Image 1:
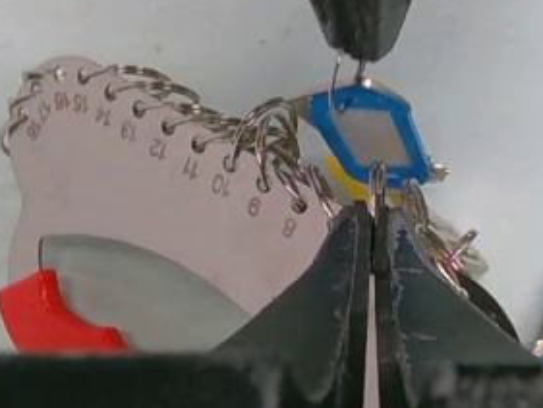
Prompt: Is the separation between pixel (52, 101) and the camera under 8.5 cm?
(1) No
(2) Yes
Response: 1

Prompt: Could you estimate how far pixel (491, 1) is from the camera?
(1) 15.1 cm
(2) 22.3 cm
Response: 2

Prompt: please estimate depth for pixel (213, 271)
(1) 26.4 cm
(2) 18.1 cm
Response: 2

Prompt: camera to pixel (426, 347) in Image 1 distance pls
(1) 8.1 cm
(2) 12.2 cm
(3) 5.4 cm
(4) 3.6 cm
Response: 1

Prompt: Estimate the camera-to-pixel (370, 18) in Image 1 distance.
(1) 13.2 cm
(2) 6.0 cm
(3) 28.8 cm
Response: 1

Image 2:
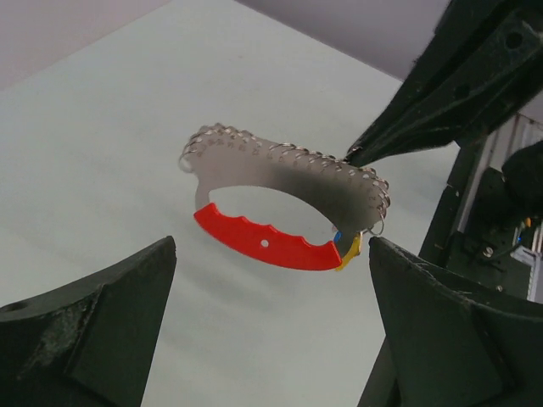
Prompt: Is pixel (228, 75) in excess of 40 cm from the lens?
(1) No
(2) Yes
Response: 2

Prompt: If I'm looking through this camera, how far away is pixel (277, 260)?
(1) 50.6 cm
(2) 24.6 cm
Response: 2

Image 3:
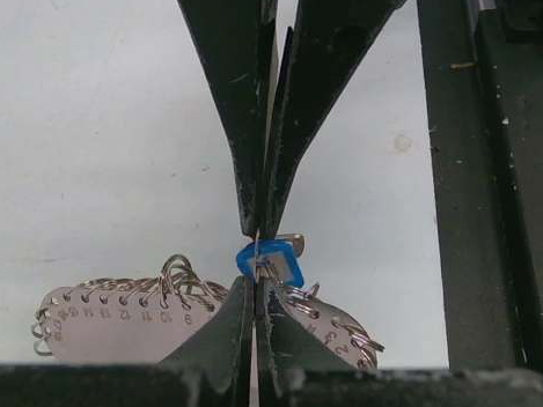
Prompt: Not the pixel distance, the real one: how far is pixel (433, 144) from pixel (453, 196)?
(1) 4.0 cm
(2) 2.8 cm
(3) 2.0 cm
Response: 1

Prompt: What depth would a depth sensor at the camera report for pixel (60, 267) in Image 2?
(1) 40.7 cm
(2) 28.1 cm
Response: 1

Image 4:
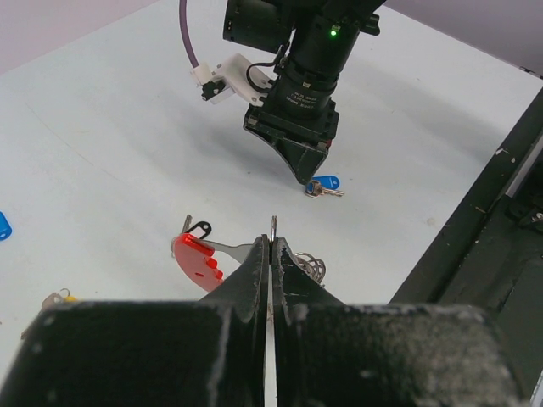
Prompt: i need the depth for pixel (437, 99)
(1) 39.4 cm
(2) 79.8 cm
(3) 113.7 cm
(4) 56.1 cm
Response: 4

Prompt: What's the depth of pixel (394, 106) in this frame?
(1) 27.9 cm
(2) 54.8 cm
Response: 2

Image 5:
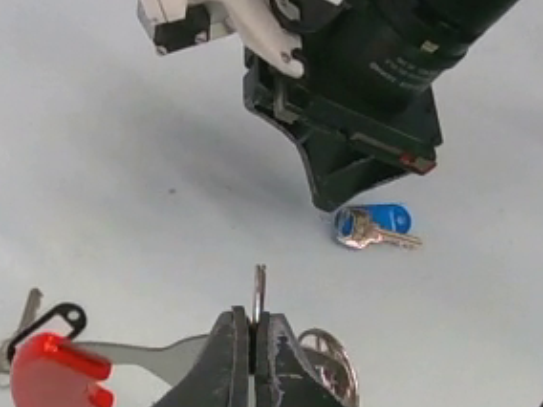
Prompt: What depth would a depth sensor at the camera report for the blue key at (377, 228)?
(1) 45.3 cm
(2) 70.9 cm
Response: 1

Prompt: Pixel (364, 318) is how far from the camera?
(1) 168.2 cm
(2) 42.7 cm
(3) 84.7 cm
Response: 2

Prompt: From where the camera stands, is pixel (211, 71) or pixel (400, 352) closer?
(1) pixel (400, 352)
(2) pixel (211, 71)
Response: 1

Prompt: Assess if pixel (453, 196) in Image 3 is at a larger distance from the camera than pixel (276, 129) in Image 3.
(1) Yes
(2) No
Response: 1

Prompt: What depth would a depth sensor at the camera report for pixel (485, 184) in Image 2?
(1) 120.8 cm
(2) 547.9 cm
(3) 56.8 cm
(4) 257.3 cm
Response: 3

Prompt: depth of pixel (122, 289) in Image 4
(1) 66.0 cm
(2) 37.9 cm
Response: 2

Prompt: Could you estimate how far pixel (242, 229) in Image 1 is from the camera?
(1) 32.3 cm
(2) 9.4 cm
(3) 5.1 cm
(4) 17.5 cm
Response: 4

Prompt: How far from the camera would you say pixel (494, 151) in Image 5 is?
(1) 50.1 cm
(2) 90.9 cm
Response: 1

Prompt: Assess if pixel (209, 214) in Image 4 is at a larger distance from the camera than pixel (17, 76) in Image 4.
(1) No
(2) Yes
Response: 1

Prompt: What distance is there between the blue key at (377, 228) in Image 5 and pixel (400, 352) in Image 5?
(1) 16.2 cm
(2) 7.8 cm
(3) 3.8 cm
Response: 2

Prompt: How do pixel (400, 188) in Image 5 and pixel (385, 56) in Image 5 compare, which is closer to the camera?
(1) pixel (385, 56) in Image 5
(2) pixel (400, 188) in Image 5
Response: 1

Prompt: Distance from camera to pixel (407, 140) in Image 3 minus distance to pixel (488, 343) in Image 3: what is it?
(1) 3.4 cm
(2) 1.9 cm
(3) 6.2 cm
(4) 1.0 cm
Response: 3

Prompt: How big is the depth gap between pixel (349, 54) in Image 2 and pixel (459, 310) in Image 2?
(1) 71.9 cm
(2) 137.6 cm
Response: 1

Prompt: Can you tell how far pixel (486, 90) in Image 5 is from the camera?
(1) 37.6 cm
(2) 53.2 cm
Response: 2

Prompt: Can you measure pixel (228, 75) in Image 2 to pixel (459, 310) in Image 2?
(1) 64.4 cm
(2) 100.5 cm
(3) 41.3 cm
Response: 1

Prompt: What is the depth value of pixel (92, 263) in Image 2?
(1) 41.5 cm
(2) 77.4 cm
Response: 1

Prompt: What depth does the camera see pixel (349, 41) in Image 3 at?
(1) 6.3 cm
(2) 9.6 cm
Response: 2

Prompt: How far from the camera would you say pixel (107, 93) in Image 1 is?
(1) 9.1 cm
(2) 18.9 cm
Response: 2

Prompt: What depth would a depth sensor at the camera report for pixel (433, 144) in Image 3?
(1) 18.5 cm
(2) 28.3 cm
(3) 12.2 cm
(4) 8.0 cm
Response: 2

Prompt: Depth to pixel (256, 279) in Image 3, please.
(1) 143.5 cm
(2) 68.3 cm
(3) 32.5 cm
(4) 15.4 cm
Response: 4

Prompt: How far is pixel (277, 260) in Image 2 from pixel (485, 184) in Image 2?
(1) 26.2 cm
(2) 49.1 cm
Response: 2

